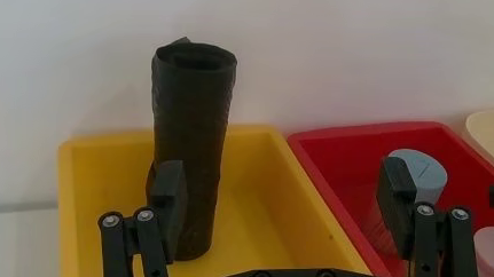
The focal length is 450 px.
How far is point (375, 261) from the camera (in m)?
0.307
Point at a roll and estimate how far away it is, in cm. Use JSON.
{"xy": [193, 144], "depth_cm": 30.0}
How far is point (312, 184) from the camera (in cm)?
36.7
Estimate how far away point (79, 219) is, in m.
0.326
